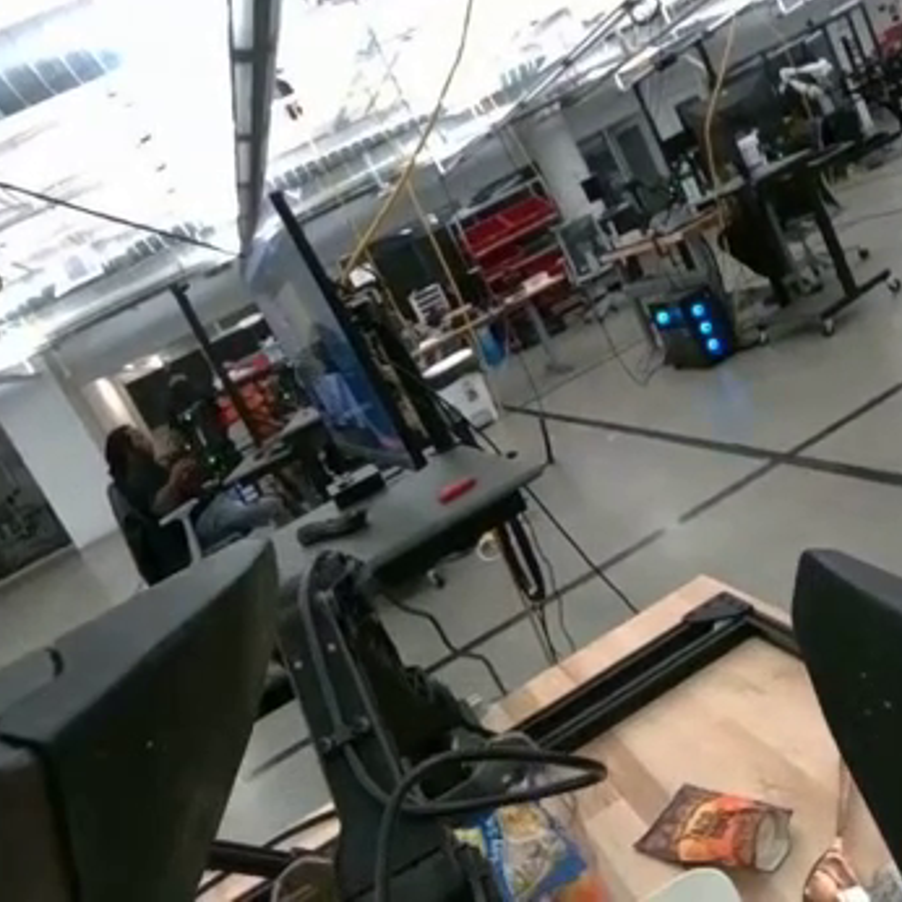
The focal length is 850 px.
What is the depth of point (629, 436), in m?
4.701
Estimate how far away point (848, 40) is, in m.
5.584
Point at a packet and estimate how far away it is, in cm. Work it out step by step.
Location: (718, 827)
Endpoints: (659, 819), (789, 848)
Apparent span = sqrt((789 - 659)**2 + (848 - 819)**2) = 133 px
Physical span ~ 11.2 cm
Depth = focal length * physical span / apparent span = 850 * 11.2 / 133 = 71.6 cm
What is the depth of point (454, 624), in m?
3.427
